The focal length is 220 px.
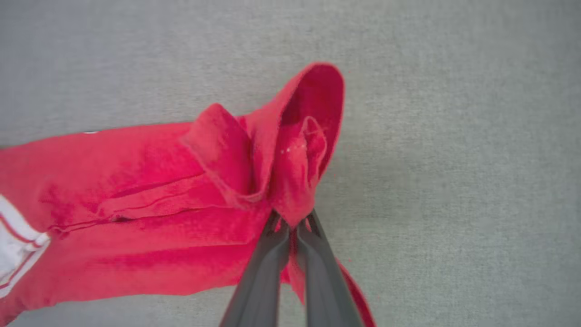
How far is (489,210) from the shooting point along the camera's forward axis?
15.4cm

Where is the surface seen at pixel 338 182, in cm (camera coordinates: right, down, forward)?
(3.5, 0.2, 16.5)

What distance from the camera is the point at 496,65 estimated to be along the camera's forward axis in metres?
0.153

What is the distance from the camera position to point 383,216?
0.535 feet

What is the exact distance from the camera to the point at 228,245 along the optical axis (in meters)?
0.167

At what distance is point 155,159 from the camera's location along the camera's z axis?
173 millimetres

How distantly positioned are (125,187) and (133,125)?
0.168 feet

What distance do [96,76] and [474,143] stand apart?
306 millimetres

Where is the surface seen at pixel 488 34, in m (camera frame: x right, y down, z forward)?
(0.142, -0.105, 0.154)

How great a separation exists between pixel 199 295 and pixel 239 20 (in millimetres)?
225

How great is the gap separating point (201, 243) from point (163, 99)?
0.391 ft

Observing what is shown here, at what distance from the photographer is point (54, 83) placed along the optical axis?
0.194 m

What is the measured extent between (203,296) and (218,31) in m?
0.216

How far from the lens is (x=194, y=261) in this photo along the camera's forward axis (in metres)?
0.175

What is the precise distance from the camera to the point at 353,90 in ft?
0.533

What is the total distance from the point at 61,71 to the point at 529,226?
40.3cm

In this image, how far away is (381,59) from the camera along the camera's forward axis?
161 millimetres

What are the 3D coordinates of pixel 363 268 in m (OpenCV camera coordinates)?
(0.054, 0.066, 0.168)
